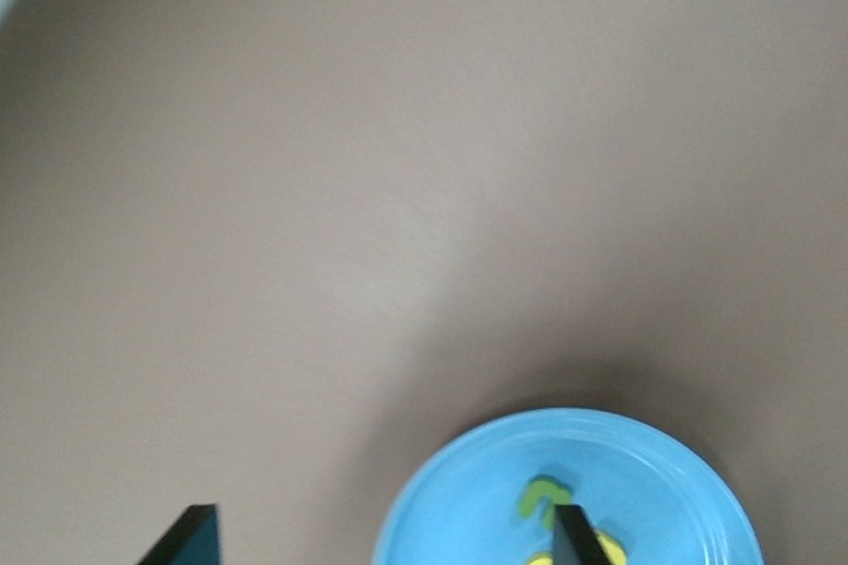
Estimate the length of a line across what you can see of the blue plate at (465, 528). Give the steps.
Real size ≈ 18.6 cm
Opposite edges: (375, 553), (739, 503)
Apparent size = √((739 − 375)² + (553 − 503)²) = 367 px
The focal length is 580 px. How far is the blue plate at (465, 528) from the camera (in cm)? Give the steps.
Depth = focal length × real size / apparent size = 580 × 18.6 / 367 = 29.4 cm
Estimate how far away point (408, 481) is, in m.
0.324
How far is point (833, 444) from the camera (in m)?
0.302
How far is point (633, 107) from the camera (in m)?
0.304
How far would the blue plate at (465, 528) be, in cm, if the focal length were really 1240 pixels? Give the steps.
Depth = focal length × real size / apparent size = 1240 × 18.6 / 367 = 62.8 cm
